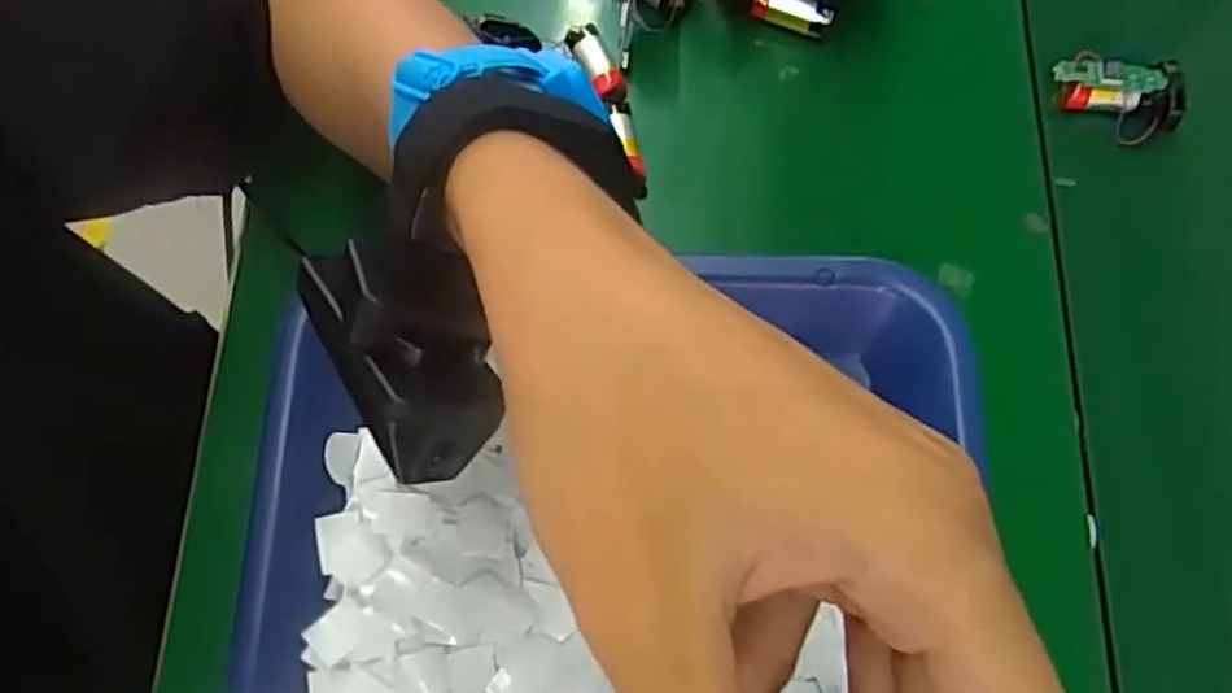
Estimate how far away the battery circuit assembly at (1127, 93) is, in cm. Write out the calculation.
Endpoints: (1056, 93), (1186, 108)
True span: about 5.7 cm
Span in pixels = sqrt((1186 - 1056)^2 + (108 - 93)^2) = 131 px
Focal length: about 890 px
Distance = focal length * true span / span in pixels = 890 * 5.7 / 131 = 38.7 cm
